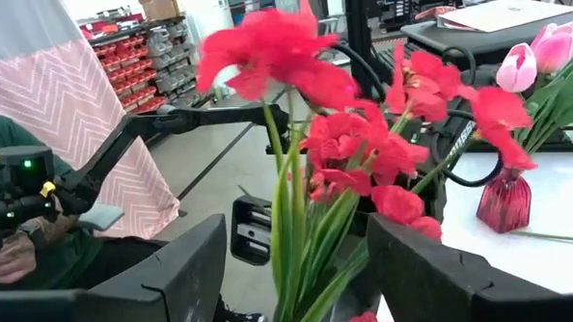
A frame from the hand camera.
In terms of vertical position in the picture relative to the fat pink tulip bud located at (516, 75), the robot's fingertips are further down.
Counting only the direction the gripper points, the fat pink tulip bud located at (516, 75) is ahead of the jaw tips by 31.7 cm.
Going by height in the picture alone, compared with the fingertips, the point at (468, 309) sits lower.
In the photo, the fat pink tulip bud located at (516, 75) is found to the right of the gripper.
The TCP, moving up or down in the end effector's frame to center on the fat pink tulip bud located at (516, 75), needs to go 3.6 cm up.
